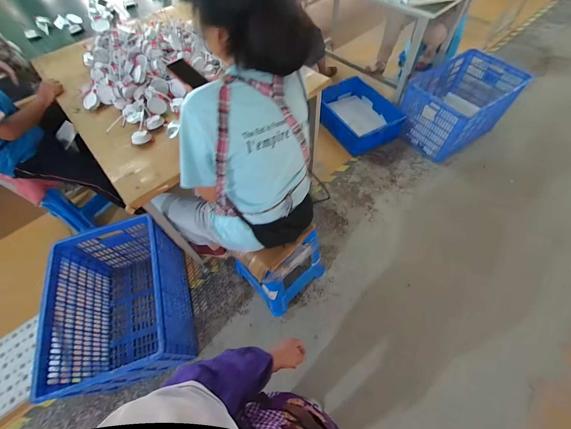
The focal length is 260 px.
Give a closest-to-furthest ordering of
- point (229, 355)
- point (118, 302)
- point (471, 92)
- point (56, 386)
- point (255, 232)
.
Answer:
point (229, 355)
point (255, 232)
point (56, 386)
point (118, 302)
point (471, 92)

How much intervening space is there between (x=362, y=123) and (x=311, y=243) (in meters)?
1.609

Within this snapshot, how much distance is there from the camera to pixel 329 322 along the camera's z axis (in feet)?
4.291

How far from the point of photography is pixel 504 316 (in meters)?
1.428

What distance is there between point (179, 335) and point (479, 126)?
2.203 m

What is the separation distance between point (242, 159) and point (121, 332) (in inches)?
50.83

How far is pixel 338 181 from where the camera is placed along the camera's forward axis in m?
1.756

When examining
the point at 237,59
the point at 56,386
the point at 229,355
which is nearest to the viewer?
the point at 229,355

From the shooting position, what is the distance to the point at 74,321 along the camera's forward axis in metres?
1.145

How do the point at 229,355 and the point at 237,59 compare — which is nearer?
the point at 229,355

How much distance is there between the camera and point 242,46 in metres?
0.528

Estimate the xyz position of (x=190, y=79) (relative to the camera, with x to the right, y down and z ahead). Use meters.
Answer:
(-0.300, -0.428, 0.819)

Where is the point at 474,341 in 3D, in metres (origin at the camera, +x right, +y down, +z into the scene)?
(1.053, 0.707, 1.439)

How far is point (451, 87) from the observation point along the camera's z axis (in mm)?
2109

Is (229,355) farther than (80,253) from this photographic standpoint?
No

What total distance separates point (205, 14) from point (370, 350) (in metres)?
1.484

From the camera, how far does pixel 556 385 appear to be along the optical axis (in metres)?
1.199

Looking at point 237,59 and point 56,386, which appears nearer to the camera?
point 237,59

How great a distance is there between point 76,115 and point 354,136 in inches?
61.98

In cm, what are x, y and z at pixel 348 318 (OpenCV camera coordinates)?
(32.5, 53.8, 133.2)

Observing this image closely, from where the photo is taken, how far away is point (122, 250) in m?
1.407

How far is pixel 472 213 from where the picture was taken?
6.488 ft

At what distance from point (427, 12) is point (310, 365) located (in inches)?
75.57
